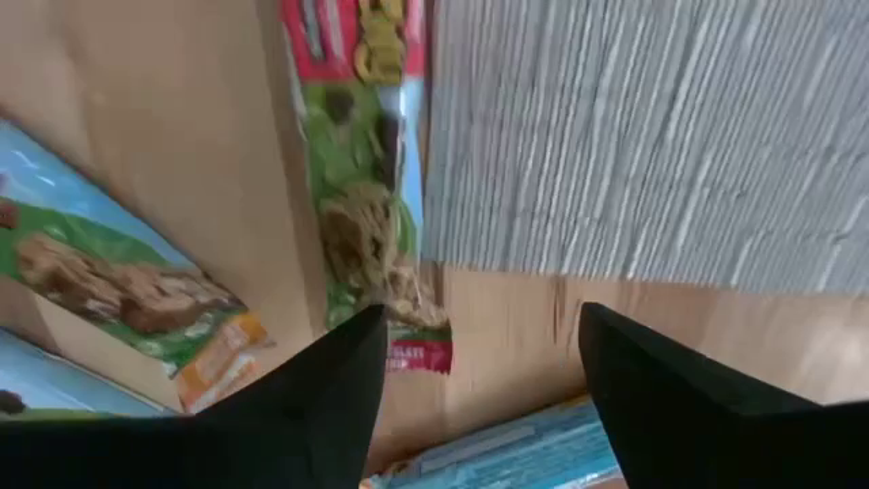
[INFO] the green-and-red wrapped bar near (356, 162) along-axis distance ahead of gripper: 0.9 cm.
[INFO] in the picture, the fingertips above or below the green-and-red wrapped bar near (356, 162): Below.
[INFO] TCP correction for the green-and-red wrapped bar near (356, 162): Left by 3.1 cm; up by 3.8 cm.
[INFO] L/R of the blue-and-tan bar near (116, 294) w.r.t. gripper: Left.
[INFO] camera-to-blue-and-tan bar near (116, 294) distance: 12.6 cm.
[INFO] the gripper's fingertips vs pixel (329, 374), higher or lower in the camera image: Higher.
